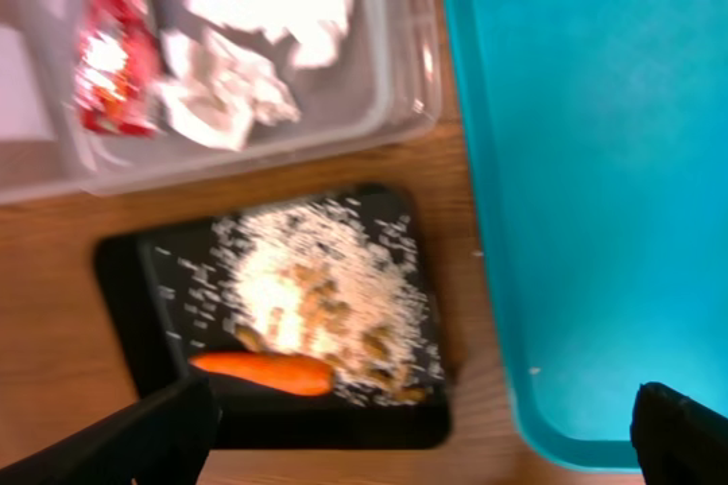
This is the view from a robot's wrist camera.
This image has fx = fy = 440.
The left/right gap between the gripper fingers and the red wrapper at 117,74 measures 22.0 centimetres to the left.
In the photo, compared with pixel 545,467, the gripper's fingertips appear higher.
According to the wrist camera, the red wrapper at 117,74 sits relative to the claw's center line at 4.4 centimetres up.
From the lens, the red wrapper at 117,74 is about 31.0 centimetres away.
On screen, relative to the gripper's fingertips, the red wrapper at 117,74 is higher.
